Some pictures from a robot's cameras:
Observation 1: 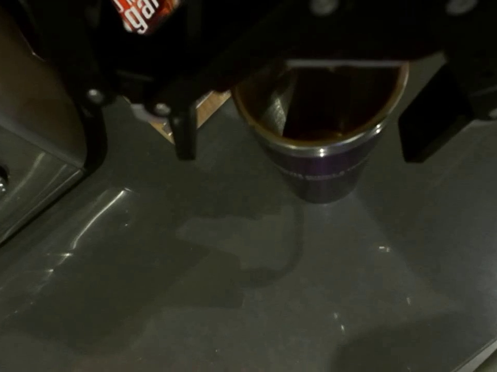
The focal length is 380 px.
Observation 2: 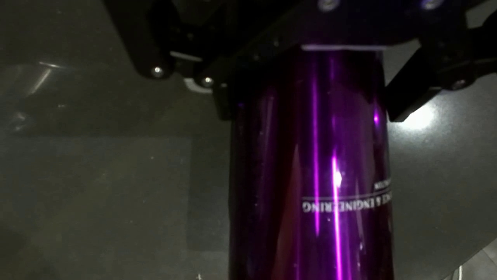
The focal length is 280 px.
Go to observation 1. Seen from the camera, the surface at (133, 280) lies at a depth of 29 cm.
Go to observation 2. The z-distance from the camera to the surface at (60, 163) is 19 cm.
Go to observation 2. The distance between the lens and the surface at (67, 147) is 19 cm.
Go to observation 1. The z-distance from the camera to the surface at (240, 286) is 28 cm.
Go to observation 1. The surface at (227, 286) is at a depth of 28 cm.
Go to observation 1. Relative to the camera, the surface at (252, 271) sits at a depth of 28 cm.
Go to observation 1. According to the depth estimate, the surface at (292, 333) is 28 cm from the camera.
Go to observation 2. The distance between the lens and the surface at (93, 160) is 19 cm.
